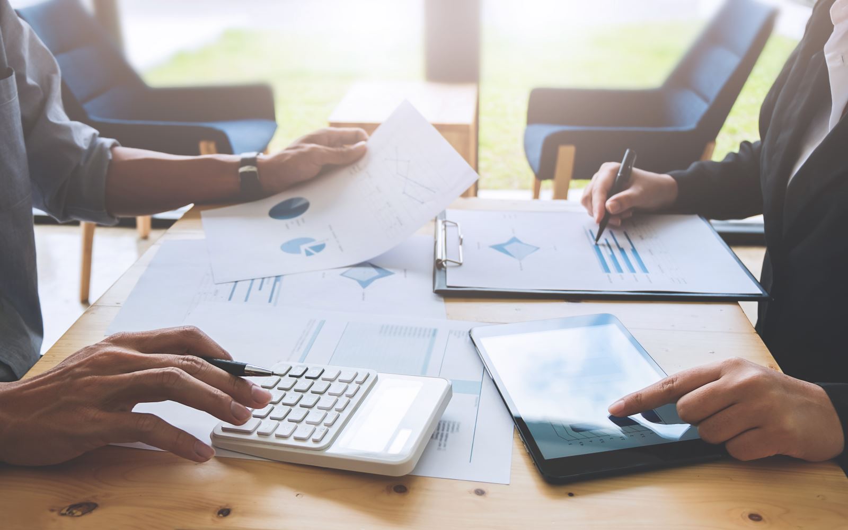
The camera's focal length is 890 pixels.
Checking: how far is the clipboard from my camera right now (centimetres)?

80.9 cm

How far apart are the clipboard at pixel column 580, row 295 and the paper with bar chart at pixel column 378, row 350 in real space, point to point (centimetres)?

20.1 cm

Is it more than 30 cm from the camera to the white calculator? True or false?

true

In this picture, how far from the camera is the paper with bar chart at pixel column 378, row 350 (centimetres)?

72.7 cm

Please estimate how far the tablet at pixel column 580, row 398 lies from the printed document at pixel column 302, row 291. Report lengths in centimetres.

29.0 cm

